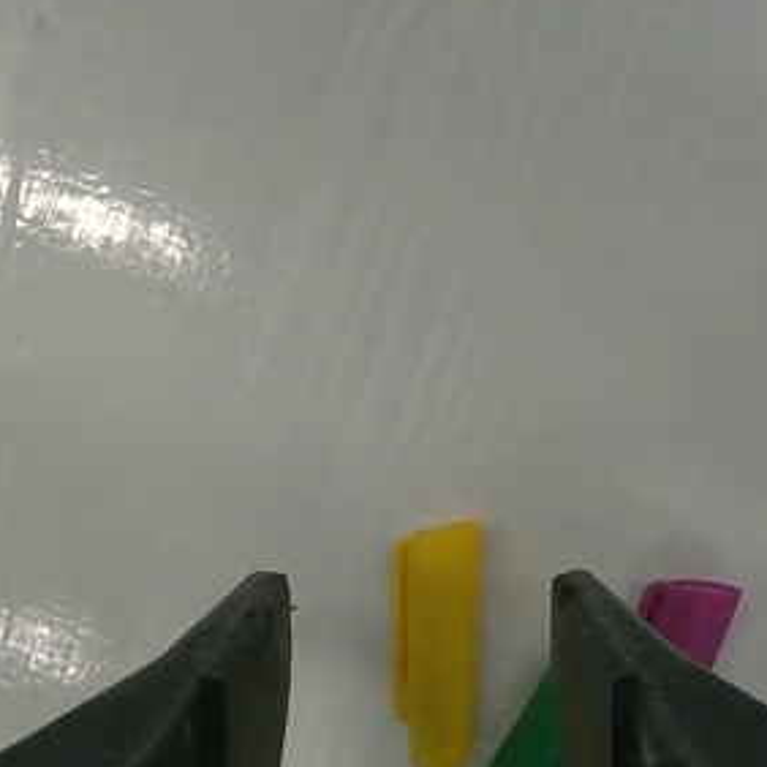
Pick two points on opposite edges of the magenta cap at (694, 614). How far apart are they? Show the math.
Physical span ~ 1.5 cm
Opposite edges: (641, 593), (727, 628)
Span in the image = sqrt((727 - 641)**2 + (628 - 593)**2) = 93 px
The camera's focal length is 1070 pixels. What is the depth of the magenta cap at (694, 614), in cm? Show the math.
Depth = focal length * physical span / span in the image = 1070 * 1.5 / 93 = 17.3 cm
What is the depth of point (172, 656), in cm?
10.9
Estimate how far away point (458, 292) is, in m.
0.175
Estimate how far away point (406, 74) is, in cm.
17.0
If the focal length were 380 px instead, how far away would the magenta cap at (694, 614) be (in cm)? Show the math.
Depth = focal length * physical span / span in the image = 380 * 1.5 / 93 = 6.1 cm
